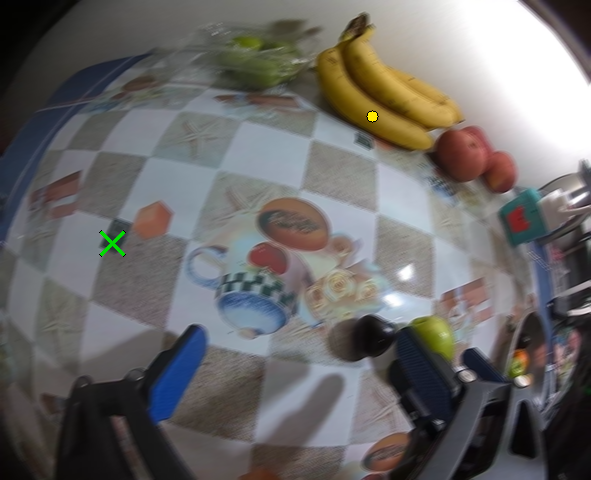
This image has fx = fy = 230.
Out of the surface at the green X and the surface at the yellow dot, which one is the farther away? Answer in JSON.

{"result": "surface at the yellow dot"}

